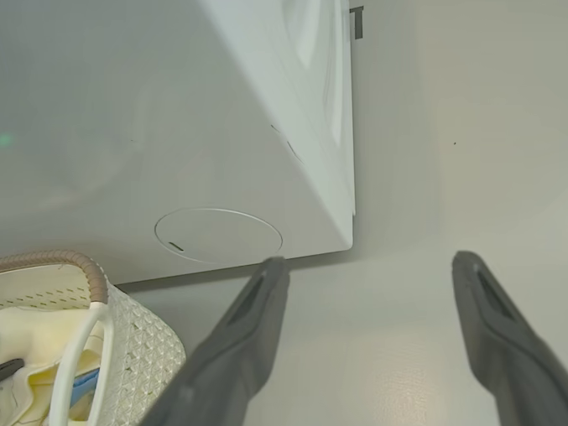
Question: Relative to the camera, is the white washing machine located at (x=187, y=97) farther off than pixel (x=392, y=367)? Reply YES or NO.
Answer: NO

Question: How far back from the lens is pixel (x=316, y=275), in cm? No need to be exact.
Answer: 42

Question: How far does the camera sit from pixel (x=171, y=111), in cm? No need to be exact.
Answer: 25

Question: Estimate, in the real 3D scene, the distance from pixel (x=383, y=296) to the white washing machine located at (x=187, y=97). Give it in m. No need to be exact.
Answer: 0.25

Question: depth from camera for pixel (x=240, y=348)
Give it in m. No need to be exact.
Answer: 0.08

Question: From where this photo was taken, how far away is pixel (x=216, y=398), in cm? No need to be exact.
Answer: 7

